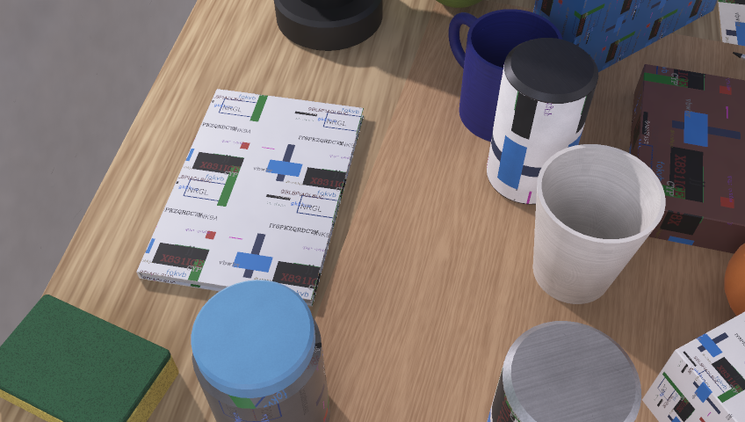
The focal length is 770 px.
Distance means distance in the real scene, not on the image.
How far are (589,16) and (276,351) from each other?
1.308 ft

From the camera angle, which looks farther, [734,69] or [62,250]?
[62,250]

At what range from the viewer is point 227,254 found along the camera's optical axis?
587 millimetres

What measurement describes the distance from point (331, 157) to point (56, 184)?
0.395 m

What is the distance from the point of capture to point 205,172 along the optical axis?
635mm

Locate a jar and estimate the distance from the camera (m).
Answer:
(260, 355), 0.412 m

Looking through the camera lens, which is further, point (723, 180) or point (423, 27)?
point (423, 27)

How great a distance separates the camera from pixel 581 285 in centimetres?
54.0

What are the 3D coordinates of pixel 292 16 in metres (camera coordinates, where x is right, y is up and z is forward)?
(-0.074, 0.180, 0.717)

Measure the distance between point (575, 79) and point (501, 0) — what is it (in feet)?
0.900

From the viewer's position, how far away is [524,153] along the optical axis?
0.573 m

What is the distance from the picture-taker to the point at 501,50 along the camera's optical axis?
0.675 metres

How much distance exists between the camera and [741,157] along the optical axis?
60.4 centimetres

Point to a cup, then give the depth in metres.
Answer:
(594,208), 0.570 metres

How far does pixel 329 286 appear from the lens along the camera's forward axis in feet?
1.900

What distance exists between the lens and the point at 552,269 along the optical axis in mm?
541

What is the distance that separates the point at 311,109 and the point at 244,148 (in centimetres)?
7.0

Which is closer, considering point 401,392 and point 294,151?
point 401,392

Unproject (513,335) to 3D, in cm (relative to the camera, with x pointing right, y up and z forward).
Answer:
(10.1, -8.9, 55.3)
